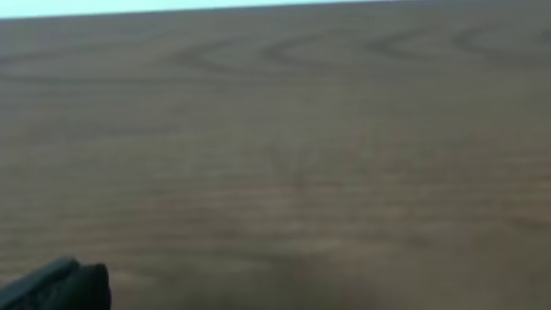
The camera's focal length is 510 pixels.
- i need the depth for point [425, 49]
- Point [425, 49] sits about 0.52 m away.
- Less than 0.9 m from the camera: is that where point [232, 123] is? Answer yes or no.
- yes
